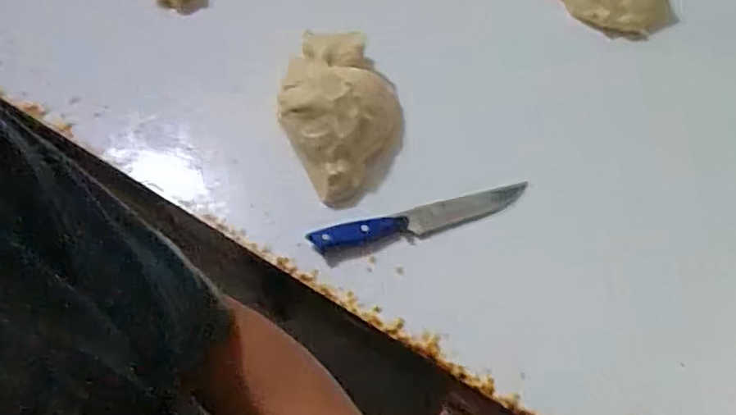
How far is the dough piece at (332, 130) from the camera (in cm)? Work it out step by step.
Edge pixels: (339, 32), (339, 205)
Real size: about 20.7 cm
Size in the image = 205 - 32 = 173 px
Focal length: about 600 px
Depth = focal length * real size / size in the image = 600 * 20.7 / 173 = 71.8 cm
